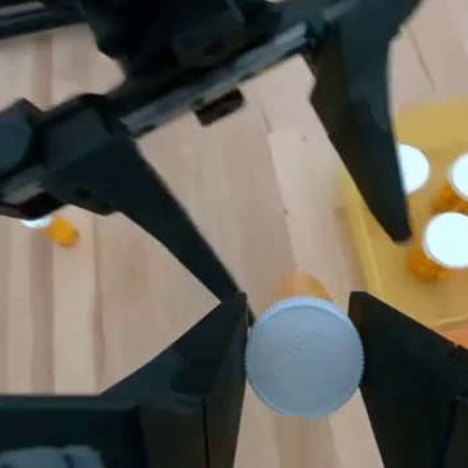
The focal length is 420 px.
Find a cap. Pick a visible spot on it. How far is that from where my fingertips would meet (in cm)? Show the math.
Where the fingertips would meet: pixel (296, 307), depth ~ 10.9 cm
Cap: pixel (303, 352), depth ~ 8.8 cm
Ahead = object depth - fingertip depth = 8.8 - 10.9 = -2.1 cm
Right of the fingertips ~ 0.0 cm
Down from the fingertips ~ 0.6 cm
Straight-line distance = sqrt(ahead**2 + right**2 + down**2) = sqrt((-2.1)**2 + 0.0**2 + 0.6**2) = 2.2 cm
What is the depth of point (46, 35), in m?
0.52
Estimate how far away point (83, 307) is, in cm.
39.6
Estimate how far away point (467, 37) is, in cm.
46.5
